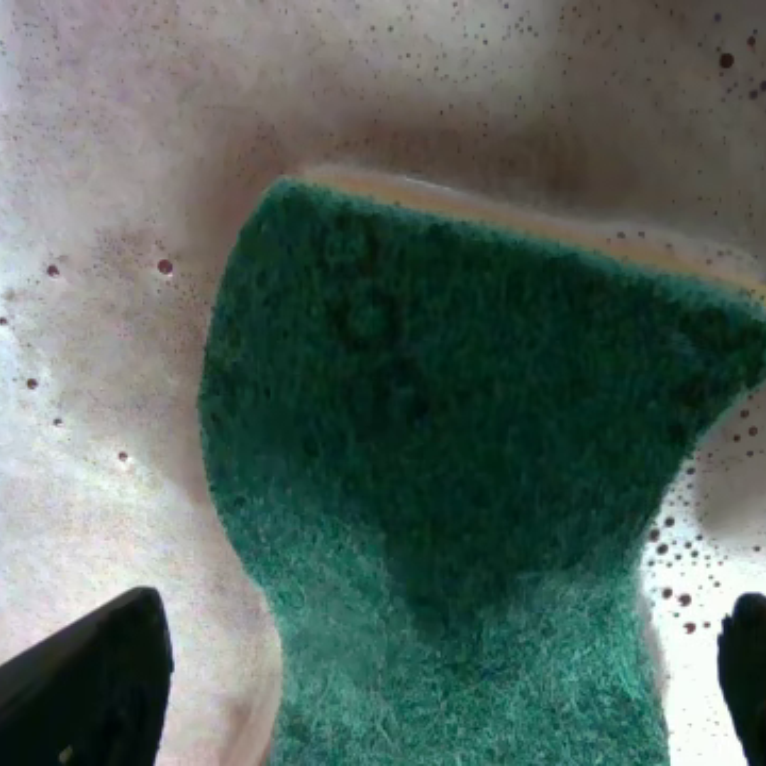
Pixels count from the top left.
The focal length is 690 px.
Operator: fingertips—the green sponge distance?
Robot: roughly 3.6 cm
